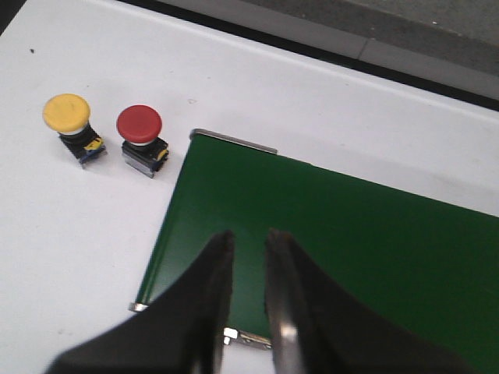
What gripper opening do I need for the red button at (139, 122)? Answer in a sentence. The width of the red button at (139, 122) is 37 mm.
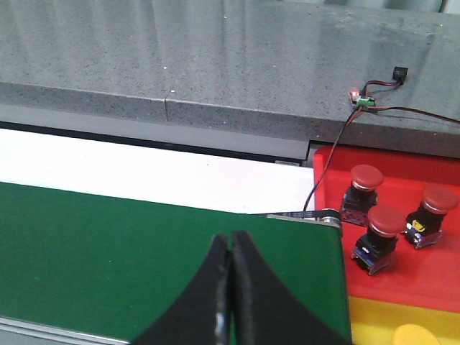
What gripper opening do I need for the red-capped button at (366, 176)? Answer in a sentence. The width of the red-capped button at (366, 176) is 35 mm.
